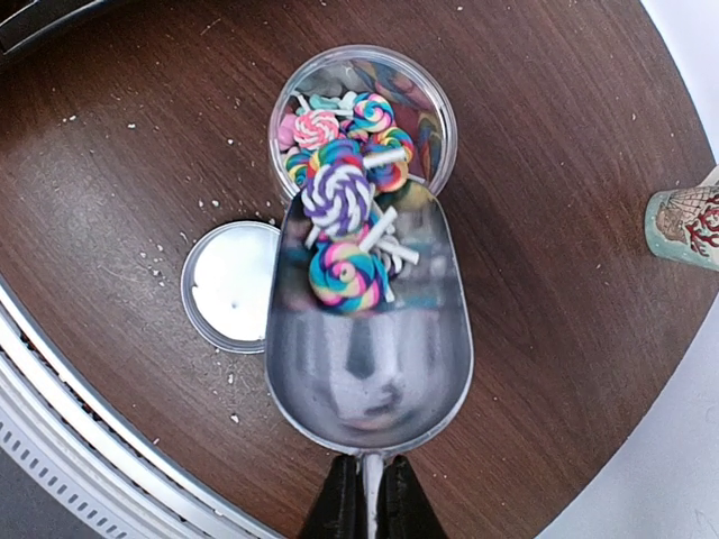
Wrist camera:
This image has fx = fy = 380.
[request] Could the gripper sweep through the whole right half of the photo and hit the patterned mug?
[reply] yes
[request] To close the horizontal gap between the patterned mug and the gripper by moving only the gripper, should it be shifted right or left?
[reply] right
